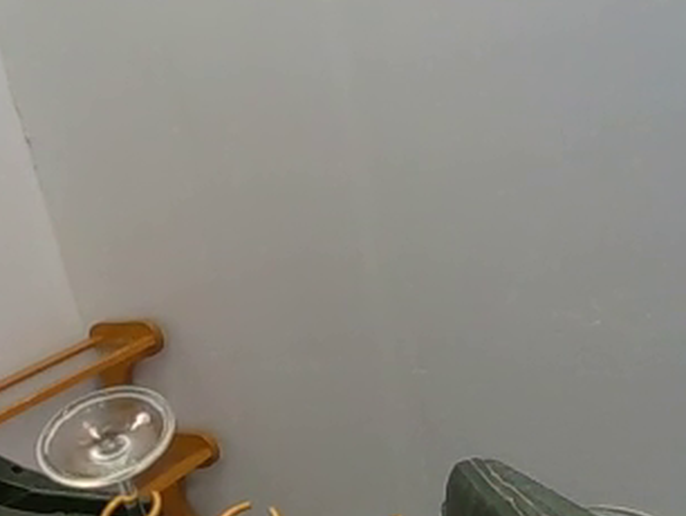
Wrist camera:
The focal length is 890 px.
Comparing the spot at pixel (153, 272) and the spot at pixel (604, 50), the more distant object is the spot at pixel (153, 272).
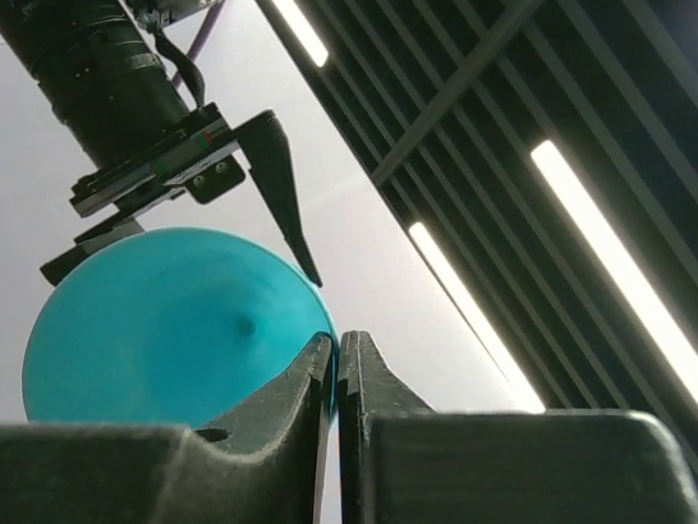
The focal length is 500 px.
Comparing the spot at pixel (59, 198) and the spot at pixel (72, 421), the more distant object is the spot at pixel (59, 198).
